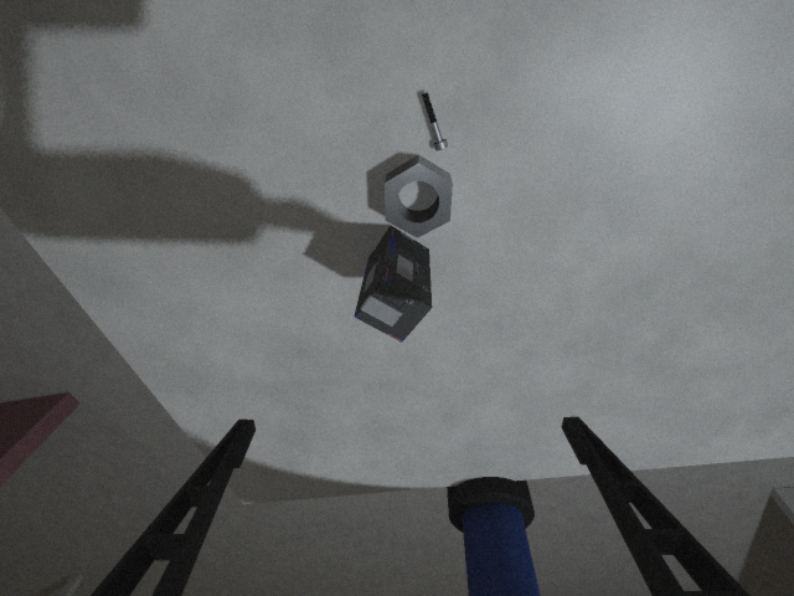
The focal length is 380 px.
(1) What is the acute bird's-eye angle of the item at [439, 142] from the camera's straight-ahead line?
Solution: approximately 26°
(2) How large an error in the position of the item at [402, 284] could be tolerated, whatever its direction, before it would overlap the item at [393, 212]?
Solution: approximately 8 mm
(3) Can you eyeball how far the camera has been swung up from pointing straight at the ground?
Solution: approximately 33°
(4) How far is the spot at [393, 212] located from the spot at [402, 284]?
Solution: approximately 51 mm
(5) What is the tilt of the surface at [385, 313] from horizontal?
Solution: approximately 0°
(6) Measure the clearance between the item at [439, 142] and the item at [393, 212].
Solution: approximately 8 mm
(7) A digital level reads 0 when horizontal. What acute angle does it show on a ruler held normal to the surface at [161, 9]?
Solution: approximately 90°
